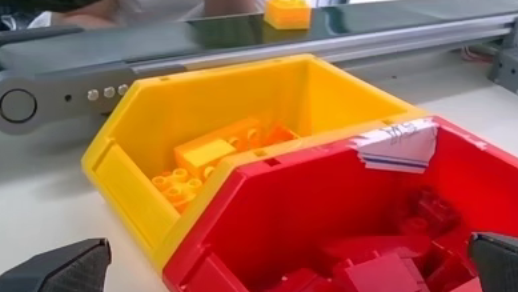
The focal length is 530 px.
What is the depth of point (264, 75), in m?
0.37
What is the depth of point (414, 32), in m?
0.53
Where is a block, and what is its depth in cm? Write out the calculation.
Location: (288, 11)
Edges: (265, 12), (310, 12)
Apparent size = 310 − 265 = 45 px
Physical size ≈ 4.2 cm
Depth = focal length × physical size ÷ apparent size = 530 × 4.2 ÷ 45 = 49.5 cm
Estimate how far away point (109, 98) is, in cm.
36.0
